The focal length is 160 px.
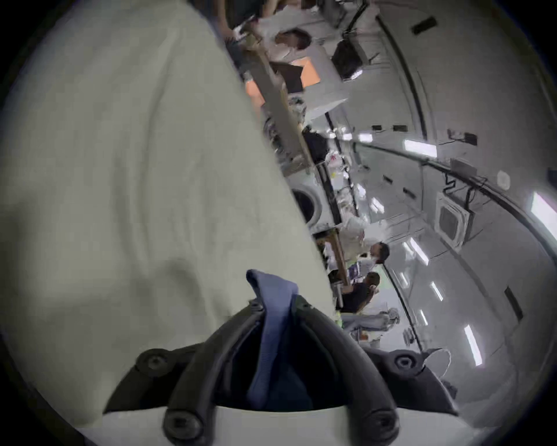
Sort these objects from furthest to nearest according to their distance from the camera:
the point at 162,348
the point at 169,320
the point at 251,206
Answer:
1. the point at 251,206
2. the point at 169,320
3. the point at 162,348

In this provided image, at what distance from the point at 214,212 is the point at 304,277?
0.480 metres

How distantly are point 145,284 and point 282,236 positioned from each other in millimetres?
427

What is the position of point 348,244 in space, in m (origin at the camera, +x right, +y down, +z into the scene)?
(0.762, 0.231, 1.693)

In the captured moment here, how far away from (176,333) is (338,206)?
1.457 metres

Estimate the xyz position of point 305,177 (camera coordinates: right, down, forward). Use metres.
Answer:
(0.202, -0.356, 1.225)

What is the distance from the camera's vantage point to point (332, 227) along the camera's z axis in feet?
4.789

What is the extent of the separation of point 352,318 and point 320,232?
0.914m

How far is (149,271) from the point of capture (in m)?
0.094

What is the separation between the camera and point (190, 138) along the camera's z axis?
0.610 ft

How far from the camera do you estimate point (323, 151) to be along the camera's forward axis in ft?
3.785

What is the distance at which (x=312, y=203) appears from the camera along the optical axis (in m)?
1.339

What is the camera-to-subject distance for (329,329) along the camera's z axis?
68 mm

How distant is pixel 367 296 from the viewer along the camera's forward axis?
1537 millimetres

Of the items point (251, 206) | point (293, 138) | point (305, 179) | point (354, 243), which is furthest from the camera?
point (354, 243)

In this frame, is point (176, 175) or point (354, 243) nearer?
point (176, 175)

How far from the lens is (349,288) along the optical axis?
1.592m

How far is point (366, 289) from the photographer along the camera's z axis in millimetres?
1559

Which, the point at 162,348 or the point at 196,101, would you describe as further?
the point at 196,101

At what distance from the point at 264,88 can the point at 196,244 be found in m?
0.999

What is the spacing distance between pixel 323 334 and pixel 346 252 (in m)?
1.773

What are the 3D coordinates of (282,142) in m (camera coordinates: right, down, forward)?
(0.026, -0.534, 0.998)

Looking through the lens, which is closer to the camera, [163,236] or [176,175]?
[163,236]
